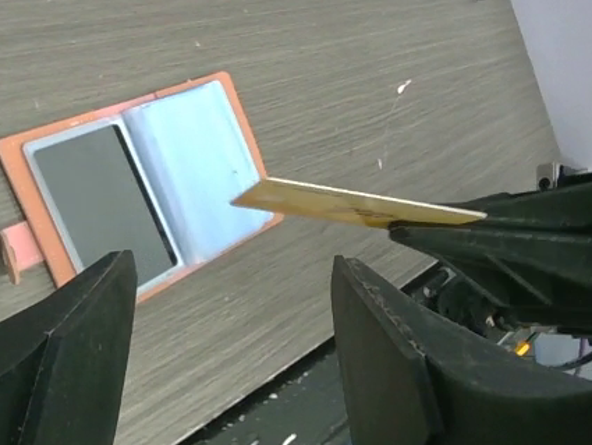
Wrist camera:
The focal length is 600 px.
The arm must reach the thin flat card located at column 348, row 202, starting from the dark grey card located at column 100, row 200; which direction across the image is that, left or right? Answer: right
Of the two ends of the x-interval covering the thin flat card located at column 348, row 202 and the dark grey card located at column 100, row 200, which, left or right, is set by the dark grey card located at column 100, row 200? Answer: left
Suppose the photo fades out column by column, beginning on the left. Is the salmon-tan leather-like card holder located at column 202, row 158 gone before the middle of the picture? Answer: yes
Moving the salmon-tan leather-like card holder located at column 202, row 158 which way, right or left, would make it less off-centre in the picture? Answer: right
